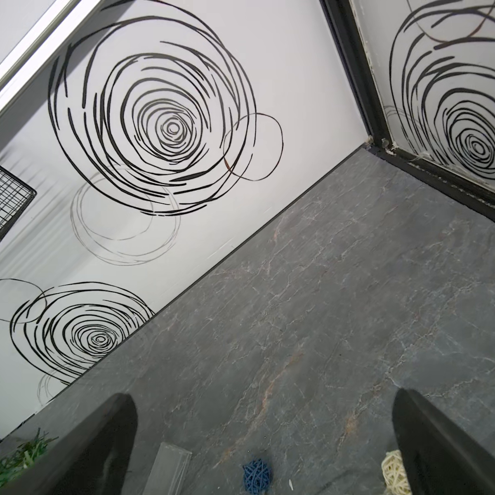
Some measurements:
Measured from the fingertips, the blue ball at [257, 470] is 25.9 cm away.
